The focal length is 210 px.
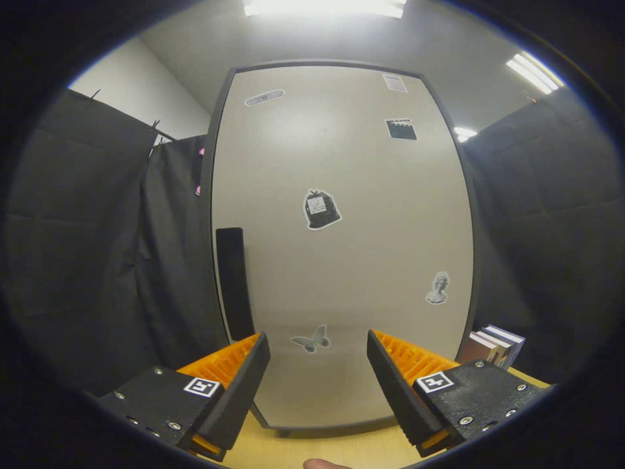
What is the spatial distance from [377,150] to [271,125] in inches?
5.86

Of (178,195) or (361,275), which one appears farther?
(178,195)

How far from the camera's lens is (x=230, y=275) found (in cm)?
22.4

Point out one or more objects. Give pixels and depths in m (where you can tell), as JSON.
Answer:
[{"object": "black vertical handle", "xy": [234, 283], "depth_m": 0.224}, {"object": "light wooden table", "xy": [327, 449]}]

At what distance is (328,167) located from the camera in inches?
9.75

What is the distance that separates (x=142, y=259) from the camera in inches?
34.25

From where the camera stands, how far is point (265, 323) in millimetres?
236

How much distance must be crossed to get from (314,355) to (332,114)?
0.371m

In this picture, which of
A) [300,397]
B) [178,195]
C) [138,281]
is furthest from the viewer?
[178,195]

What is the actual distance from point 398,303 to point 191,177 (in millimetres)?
1296

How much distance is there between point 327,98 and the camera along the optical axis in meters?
0.258

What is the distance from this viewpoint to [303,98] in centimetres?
25.8

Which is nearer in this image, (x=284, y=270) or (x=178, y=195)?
(x=284, y=270)

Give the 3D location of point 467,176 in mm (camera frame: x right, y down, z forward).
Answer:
(230, -104, 247)

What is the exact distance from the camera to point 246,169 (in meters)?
0.250

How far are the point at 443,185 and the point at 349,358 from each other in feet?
0.969

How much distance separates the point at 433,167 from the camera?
0.812 feet

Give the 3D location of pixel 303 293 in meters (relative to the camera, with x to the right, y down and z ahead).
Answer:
(-0.011, 0.078, 0.239)
